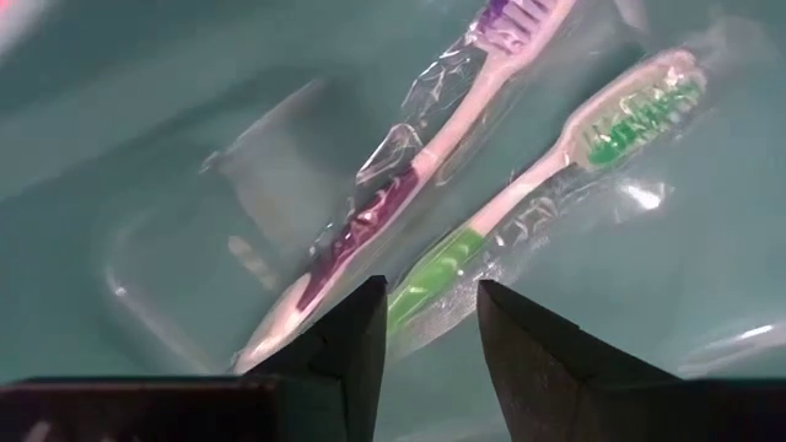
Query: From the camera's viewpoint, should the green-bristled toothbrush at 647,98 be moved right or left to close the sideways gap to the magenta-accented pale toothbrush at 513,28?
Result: Left.
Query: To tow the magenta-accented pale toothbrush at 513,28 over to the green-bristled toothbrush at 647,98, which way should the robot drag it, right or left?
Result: Right.
